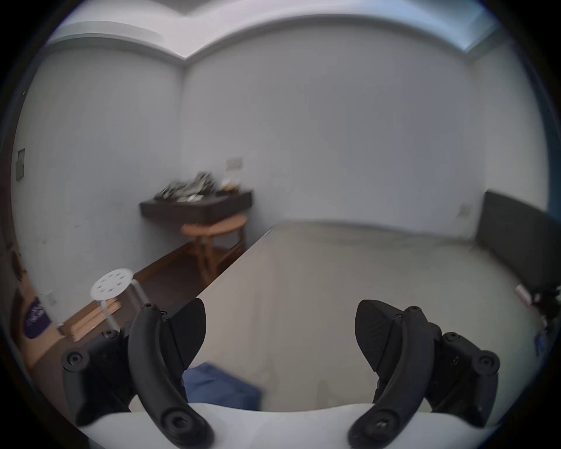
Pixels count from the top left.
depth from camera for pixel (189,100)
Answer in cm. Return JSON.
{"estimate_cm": 135}
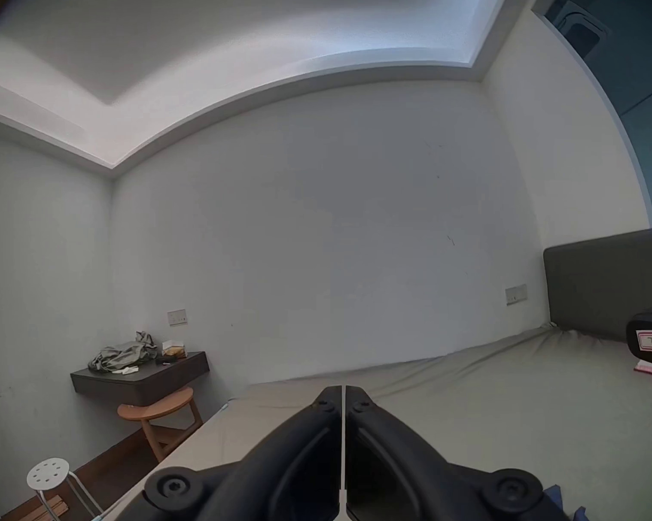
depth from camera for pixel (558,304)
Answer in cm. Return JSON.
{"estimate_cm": 101}
